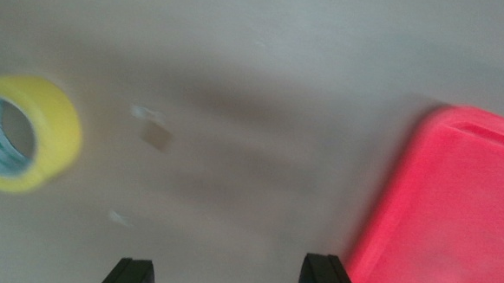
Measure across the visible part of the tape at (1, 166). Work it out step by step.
Physical size ≈ 11.3 cm
Edge pixels: (26, 76), (26, 190)
Size in the image = 190 - 76 = 114 px
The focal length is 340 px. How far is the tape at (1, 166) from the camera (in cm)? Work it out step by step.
Distance = focal length · physical size / size in the image = 340 · 11.3 / 114 = 33.7 cm
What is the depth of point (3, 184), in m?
0.34
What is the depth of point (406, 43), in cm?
30.9
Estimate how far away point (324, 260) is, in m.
0.18
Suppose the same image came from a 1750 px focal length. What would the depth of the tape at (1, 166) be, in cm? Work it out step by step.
Distance = focal length · physical size / size in the image = 1750 · 11.3 / 114 = 173.5 cm
